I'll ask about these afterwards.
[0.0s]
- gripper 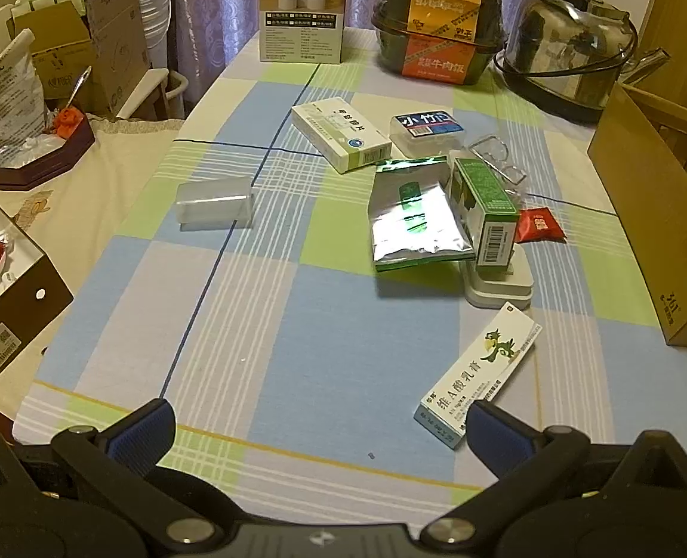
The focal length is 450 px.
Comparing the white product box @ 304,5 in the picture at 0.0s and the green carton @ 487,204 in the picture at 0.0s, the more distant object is the white product box.
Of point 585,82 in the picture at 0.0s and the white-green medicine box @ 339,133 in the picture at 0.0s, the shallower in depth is the white-green medicine box @ 339,133 in the picture at 0.0s.
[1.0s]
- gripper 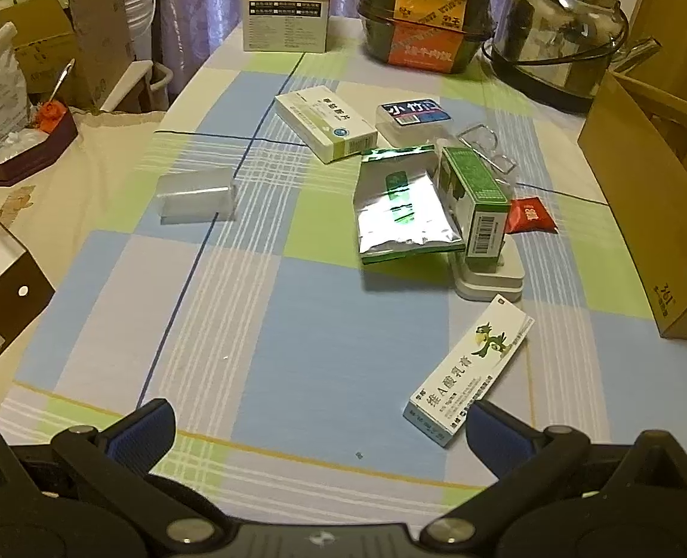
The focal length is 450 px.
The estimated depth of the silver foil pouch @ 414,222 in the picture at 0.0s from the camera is 37.0 centimeters.
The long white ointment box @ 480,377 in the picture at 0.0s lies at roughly 30.8 centimeters from the camera.
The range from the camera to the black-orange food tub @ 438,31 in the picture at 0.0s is 57.0 centimeters.
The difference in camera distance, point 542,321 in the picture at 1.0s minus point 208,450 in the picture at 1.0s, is 9.5 centimeters.
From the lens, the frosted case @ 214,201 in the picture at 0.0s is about 40.7 centimeters away.
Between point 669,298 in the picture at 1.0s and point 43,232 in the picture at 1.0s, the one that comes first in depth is point 669,298 in the picture at 1.0s.
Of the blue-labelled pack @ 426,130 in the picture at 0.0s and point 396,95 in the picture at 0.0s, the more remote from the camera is point 396,95 in the picture at 0.0s.
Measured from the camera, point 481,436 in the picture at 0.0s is 12.3 centimeters away.
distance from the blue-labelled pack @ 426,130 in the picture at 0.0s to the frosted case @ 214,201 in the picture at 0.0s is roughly 26.6 centimeters
